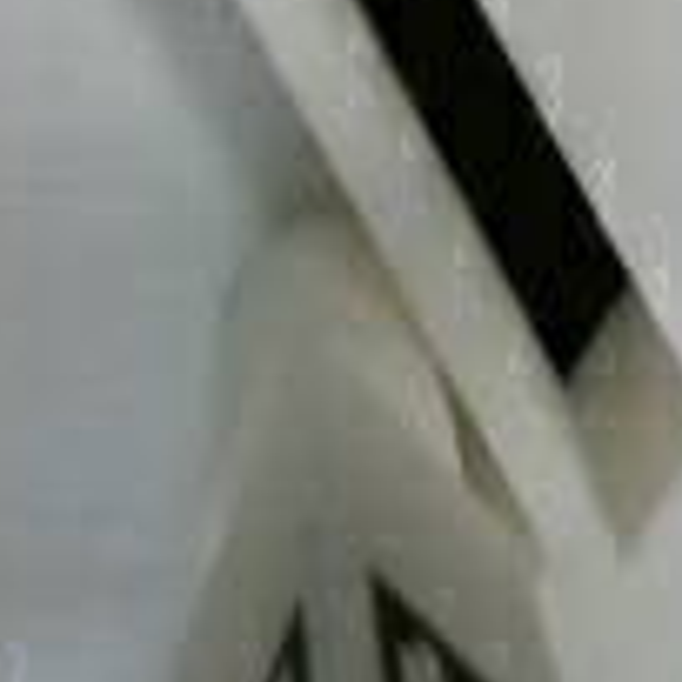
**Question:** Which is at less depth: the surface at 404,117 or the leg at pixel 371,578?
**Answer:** leg at pixel 371,578

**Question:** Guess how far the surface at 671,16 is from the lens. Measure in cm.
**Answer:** 11.8

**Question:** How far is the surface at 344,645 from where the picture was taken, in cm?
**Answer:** 8.6

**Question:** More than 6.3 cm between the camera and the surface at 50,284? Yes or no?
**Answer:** yes

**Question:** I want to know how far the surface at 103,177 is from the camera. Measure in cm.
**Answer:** 14.5

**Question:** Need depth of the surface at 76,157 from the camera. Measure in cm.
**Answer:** 14.4

